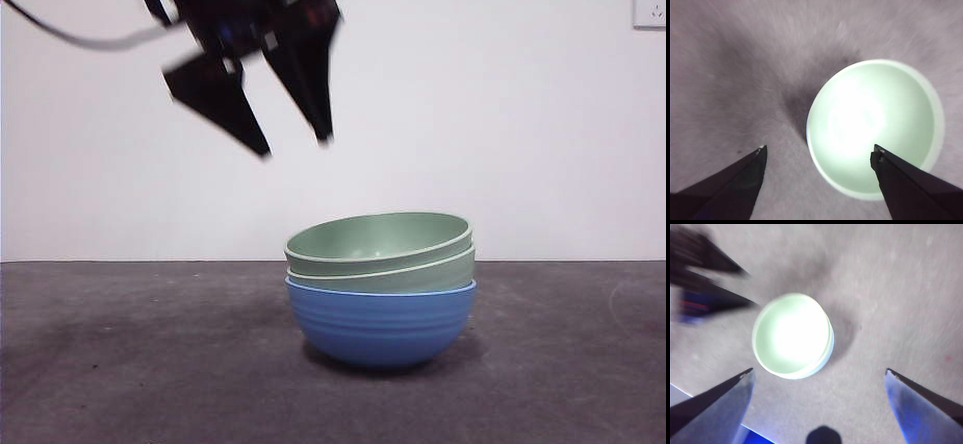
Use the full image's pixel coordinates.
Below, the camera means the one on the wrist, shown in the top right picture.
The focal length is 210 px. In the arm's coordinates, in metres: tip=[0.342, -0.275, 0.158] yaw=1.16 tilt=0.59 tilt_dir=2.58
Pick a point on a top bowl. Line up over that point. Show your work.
Top bowl: at (874, 126)
Where the gripper would land: (811, 154)
Error right in the image ≈ 0.092 m
Error up in the image ≈ 0.038 m
Image right, in the arm's axes = (cos(yaw), sin(yaw)) = (cos(1.16), sin(1.16)) = (0.399, 0.917)
Image up, in the arm's axes = (-sin(yaw), cos(yaw)) = (-0.917, 0.399)
Move = error right * image right + error up * image up = 0.092 * (0.399, 0.917) + 0.038 * (-0.917, 0.399) = (0.002, 0.100) m
Goal = tip + move = (0.342, -0.275) + (0.002, 0.100) = (0.344, -0.175) m
Distance to move = sqrt(0.002^2 + 0.100^2) = 0.100 m
Lined up before the move (within 0.02 m)? 0.100 >= 0.02, so no
